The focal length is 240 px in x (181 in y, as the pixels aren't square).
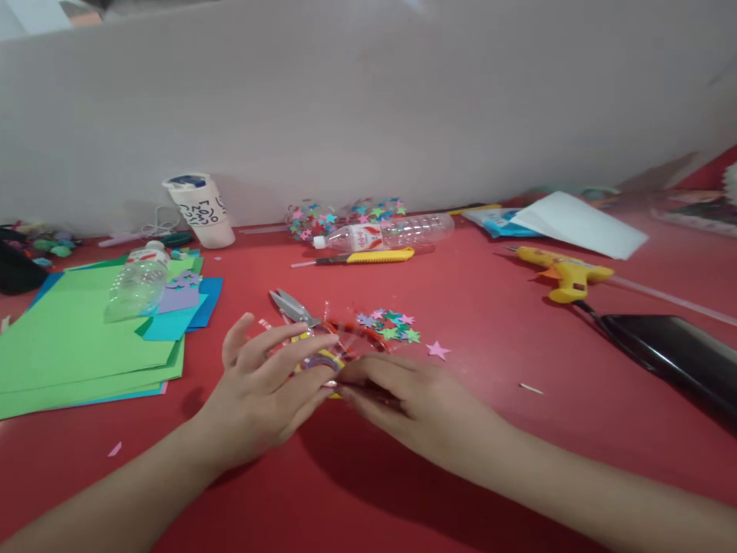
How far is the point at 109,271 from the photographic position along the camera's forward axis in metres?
0.35

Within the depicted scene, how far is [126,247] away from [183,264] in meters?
0.21

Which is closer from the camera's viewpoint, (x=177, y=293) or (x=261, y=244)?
(x=177, y=293)

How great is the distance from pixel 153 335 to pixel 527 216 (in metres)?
0.67

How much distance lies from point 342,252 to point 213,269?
0.824 ft

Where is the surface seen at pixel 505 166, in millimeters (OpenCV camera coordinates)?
(836, -947, 1997)

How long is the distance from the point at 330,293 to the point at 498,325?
0.21 meters

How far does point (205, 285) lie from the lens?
351 millimetres

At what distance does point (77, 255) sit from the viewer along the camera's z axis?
0.38 m

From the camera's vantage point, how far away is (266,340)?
160 millimetres

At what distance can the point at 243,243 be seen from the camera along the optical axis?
1.589ft

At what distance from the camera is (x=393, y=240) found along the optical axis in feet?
1.65

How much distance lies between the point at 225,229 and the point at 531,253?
524 mm

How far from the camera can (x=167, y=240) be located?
1.441ft

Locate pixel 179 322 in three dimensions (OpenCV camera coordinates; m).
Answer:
(-0.263, 0.088, 0.284)

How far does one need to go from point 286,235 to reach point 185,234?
0.788 feet

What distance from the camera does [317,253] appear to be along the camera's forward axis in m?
0.46

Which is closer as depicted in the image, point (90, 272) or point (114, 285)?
point (114, 285)

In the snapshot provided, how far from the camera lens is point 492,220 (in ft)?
1.91

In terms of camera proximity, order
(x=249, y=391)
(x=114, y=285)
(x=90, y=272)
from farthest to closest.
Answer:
(x=90, y=272) → (x=114, y=285) → (x=249, y=391)

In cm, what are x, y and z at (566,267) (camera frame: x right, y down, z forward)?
(25.7, -1.5, 44.5)

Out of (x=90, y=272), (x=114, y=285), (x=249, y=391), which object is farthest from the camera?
(x=90, y=272)
